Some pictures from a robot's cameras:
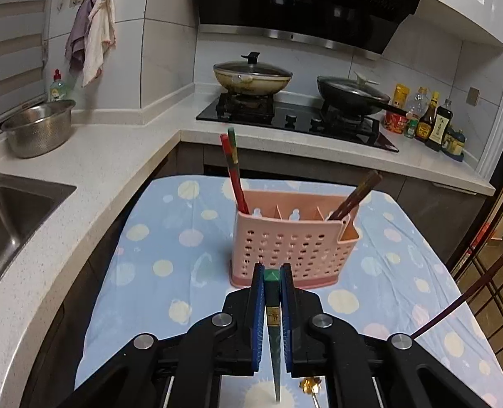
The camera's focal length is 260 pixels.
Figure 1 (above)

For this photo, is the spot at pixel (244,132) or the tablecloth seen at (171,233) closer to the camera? the tablecloth seen at (171,233)
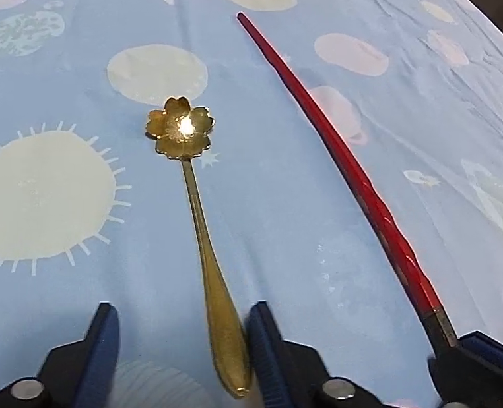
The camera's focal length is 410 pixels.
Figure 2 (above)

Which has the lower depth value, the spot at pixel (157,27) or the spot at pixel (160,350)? the spot at pixel (160,350)
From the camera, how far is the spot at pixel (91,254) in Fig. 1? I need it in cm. 39.7 cm
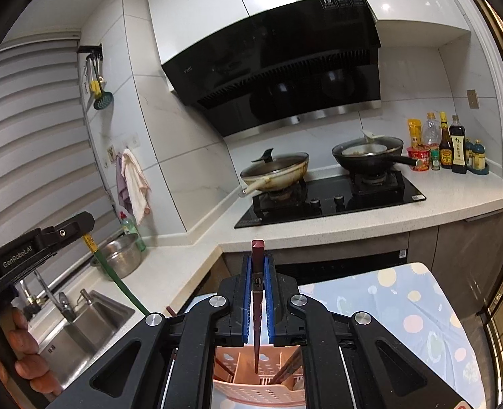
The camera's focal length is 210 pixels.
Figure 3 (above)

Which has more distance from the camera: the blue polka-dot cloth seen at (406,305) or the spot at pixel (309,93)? the spot at pixel (309,93)
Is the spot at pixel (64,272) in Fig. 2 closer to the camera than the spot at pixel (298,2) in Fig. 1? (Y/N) Y
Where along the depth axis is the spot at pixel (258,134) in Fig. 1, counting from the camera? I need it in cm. 78.6 cm
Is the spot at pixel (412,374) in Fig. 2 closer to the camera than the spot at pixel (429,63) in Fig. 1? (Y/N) Y
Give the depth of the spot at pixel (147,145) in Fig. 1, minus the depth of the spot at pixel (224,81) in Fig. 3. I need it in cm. -12.0 cm
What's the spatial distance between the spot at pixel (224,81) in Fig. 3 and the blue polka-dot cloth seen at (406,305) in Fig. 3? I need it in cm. 97.4 cm
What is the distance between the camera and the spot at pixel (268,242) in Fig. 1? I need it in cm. 33.0 cm
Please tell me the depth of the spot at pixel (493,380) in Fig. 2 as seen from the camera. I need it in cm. 10.8 cm
